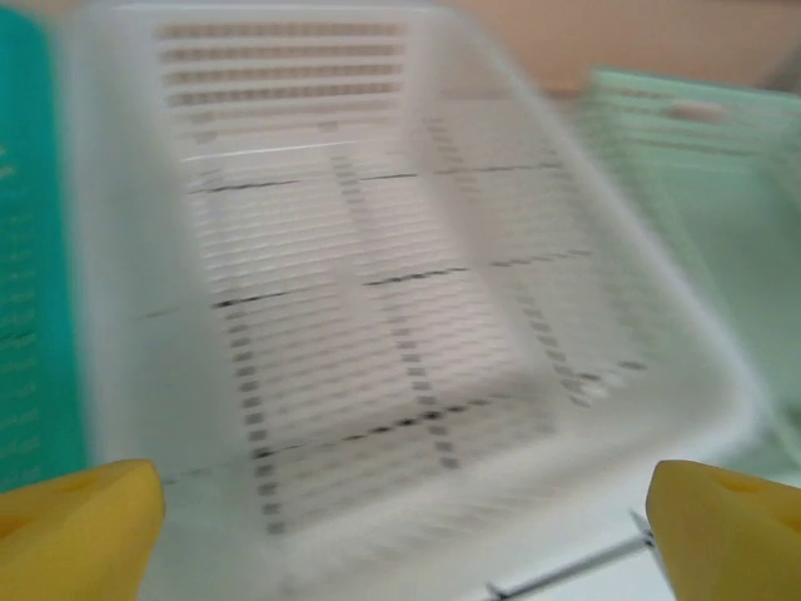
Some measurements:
### left or right of the gripper, the teal basket at (40,400)?
left

### How far does the TCP still need to travel forward to reach the level of the teal basket at (40,400)?
5.1 inches

### Distance of the white basket at (396,347) from the gripper fingertips?
8.5 inches

